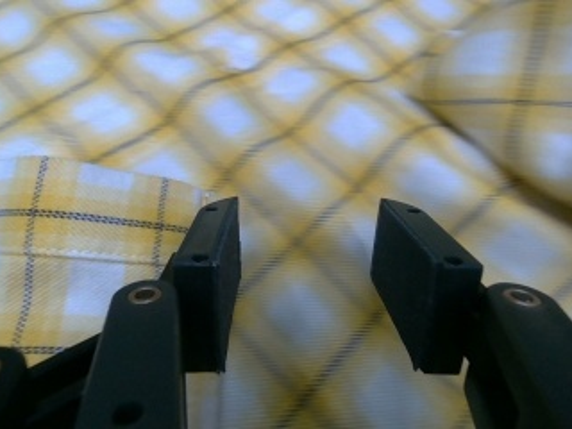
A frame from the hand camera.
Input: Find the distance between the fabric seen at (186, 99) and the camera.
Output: 13.5 cm
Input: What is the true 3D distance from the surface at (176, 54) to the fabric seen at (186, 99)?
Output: 2.2 cm
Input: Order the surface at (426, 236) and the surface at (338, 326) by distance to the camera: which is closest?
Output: the surface at (426, 236)
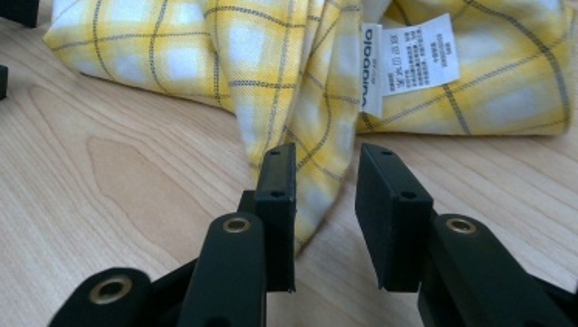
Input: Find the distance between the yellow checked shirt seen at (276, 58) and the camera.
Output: 11.6 cm
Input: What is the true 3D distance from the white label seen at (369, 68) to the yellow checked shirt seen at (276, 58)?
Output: 3.6 cm
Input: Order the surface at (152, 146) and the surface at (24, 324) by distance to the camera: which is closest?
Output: the surface at (24, 324)
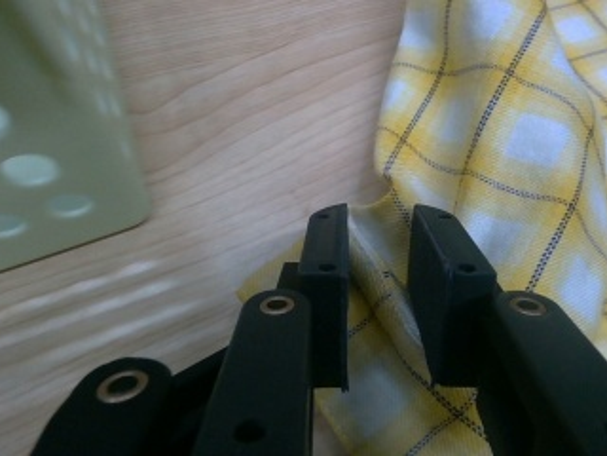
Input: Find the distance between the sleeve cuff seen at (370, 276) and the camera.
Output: 9.9 cm
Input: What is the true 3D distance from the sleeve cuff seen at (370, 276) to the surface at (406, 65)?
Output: 8.8 cm
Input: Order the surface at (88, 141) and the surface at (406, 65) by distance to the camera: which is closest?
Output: the surface at (88, 141)
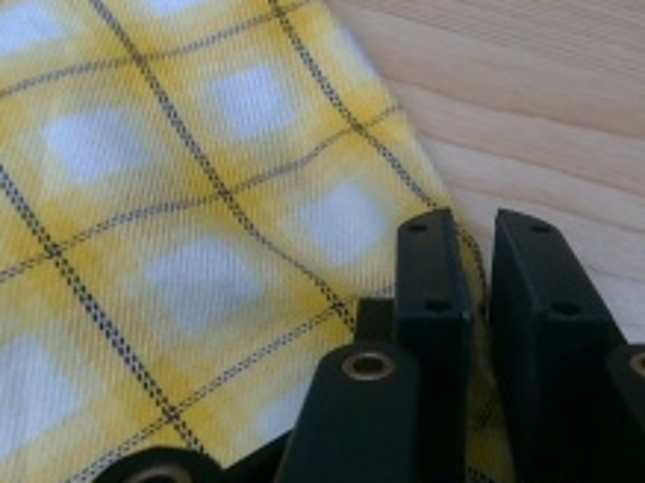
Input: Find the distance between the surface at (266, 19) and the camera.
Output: 13.3 cm
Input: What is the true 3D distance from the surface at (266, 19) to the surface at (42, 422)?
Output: 8.5 cm
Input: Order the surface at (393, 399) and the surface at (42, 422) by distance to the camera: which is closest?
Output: the surface at (393, 399)
